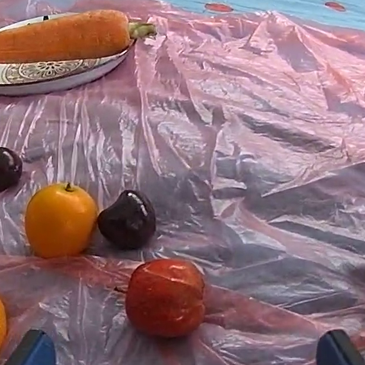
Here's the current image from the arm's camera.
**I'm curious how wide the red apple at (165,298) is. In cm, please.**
3.3

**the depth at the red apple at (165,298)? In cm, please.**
15.7

